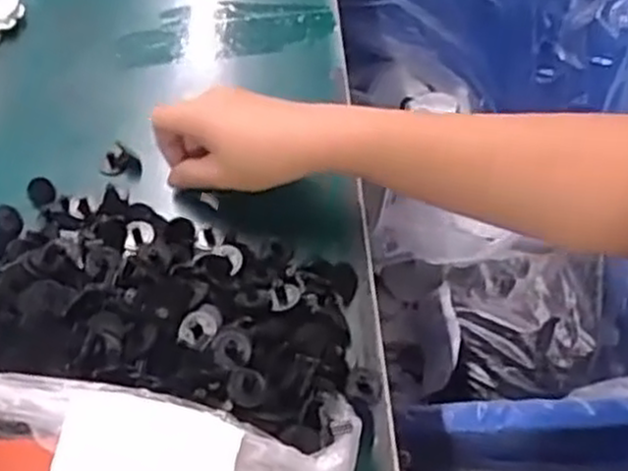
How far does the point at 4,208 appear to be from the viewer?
0.492 m

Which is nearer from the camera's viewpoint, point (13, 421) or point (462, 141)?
point (13, 421)

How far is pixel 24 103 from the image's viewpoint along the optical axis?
22.09 inches

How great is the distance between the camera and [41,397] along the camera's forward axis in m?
0.344

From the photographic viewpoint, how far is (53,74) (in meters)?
0.581

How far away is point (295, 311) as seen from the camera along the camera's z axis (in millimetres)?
419

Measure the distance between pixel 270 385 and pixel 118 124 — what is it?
0.259 m

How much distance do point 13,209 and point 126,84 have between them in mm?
138

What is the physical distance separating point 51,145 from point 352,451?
312 mm

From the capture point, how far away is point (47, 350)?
0.370 m

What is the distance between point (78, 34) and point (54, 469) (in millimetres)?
395

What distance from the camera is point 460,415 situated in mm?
570

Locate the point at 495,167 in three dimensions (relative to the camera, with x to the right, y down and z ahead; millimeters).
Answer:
(100, -38, 436)

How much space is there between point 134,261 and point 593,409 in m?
0.343

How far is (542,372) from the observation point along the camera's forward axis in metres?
0.697

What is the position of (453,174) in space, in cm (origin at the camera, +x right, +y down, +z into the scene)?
(7.8, -3.5, 44.1)

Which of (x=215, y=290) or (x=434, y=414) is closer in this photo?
(x=215, y=290)

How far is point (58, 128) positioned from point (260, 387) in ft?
0.916

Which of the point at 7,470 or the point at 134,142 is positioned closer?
the point at 7,470

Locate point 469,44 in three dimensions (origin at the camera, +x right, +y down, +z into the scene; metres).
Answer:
(0.177, -0.218, 0.889)

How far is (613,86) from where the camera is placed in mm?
816

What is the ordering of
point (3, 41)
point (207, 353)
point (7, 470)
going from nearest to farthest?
point (7, 470) → point (207, 353) → point (3, 41)

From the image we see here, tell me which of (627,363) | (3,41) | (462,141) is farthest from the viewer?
(627,363)
